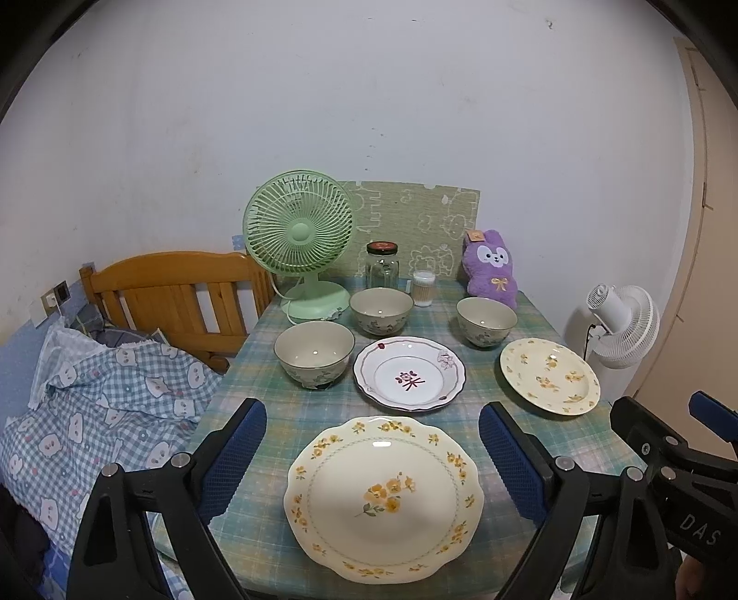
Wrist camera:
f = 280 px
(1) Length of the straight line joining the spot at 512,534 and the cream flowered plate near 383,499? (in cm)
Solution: 16.1
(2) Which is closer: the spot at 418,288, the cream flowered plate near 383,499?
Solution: cream flowered plate near 383,499
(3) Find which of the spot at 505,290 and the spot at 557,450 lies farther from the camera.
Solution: spot at 505,290
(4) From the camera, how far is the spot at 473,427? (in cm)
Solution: 37.2
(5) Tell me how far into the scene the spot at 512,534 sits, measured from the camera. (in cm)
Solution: 22.5
